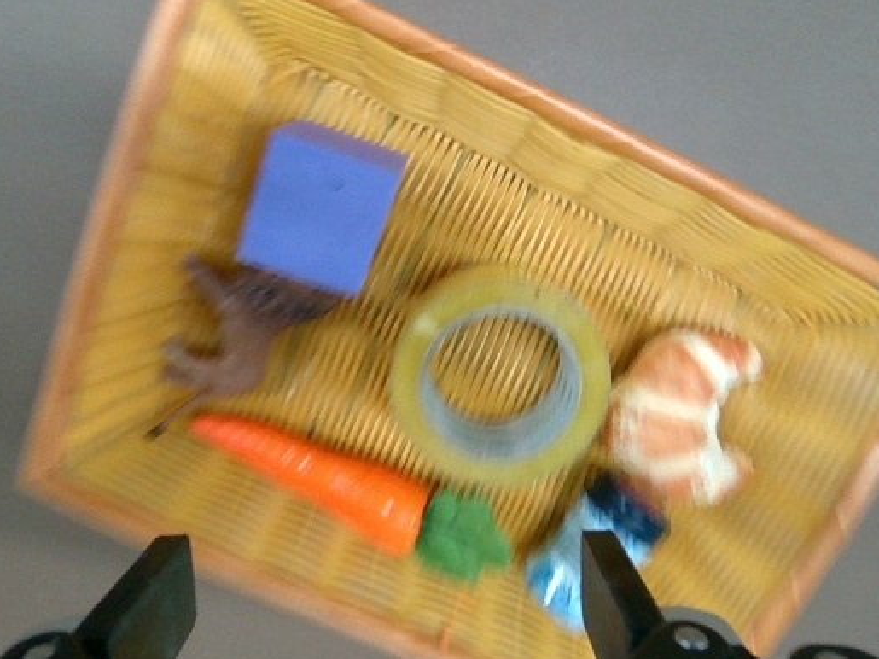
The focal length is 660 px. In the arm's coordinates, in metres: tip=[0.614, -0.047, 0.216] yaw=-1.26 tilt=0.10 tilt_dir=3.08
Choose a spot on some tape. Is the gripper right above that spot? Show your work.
Tape: pixel (524, 448)
Where the gripper would land: (419, 351)
Gap right in the image ≈ 0.053 m
Gap up in the image ≈ -0.056 m
Image right, in the arm's axes = (cos(yaw), sin(yaw)) = (cos(-1.26), sin(-1.26)) = (0.306, -0.952)
Image up, in the arm's axes = (-sin(yaw), cos(yaw)) = (0.952, 0.306)
Move = gap right × image right + gap up × image up = 0.053 × (0.306, -0.952) + (-0.056) × (0.952, 0.306) = (-0.037, -0.068) m
New position = tip + move = (0.614, -0.047) + (-0.037, -0.068) = (0.577, -0.115) m
Distance to move = √((-0.037)² + (-0.068)²) = 0.077 m
Lined up (within 0.02 m)? 0.077 ≥ 0.02, so no
